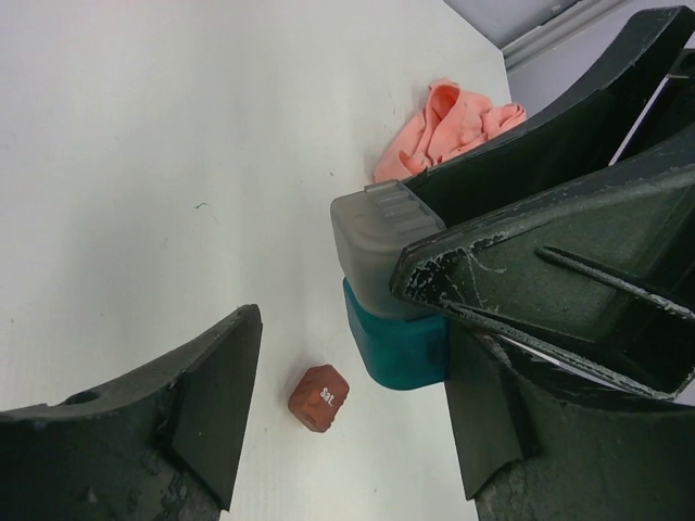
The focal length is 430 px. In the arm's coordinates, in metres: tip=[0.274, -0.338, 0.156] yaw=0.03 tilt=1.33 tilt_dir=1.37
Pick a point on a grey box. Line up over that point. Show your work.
Grey box: pixel (380, 244)
Going straight down, the gripper lands at: (347, 314)
Offset right in the picture ≈ -0.027 m, after correcting for the viewing angle (in raw pixels, the point is right of the landing spot)
Offset up in the picture ≈ 0.006 m
Picture right, in the arm's axes = (cos(yaw), sin(yaw)) = (cos(0.03), sin(0.03)) = (1.000, 0.030)
Picture up, in the arm's axes = (-sin(yaw), cos(yaw)) = (-0.030, 1.000)
Move = offset right × picture right + offset up × picture up = -0.027 × (1.000, 0.030) + 0.006 × (-0.030, 1.000) = (-0.027, 0.005) m
Target = tip + move = (0.274, -0.338) + (-0.027, 0.005) = (0.247, -0.333) m
Distance to move = √((-0.027)² + 0.005²) = 0.027 m
Lined up before the move (within 0.02 m)? 0.027 ≥ 0.02, so no
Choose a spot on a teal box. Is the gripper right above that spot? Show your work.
Teal box: pixel (396, 347)
Going straight down, the gripper lands at: (347, 314)
Offset right in the picture ≈ -0.007 m, after correcting for the viewing angle (in raw pixels, the point is right of the landing spot)
Offset up in the picture ≈ -0.016 m
Picture right, in the arm's axes = (cos(yaw), sin(yaw)) = (cos(0.03), sin(0.03)) = (1.000, 0.030)
Picture up, in the arm's axes = (-sin(yaw), cos(yaw)) = (-0.030, 1.000)
Move = offset right × picture right + offset up × picture up = -0.007 × (1.000, 0.030) + (-0.016) × (-0.030, 1.000) = (-0.007, -0.016) m
Target = tip + move = (0.274, -0.338) + (-0.007, -0.016) = (0.267, -0.354) m
Distance to move = √((-0.007)² + (-0.016)²) = 0.017 m
Lined up (within 0.02 m)? 0.017 < 0.02, so yes
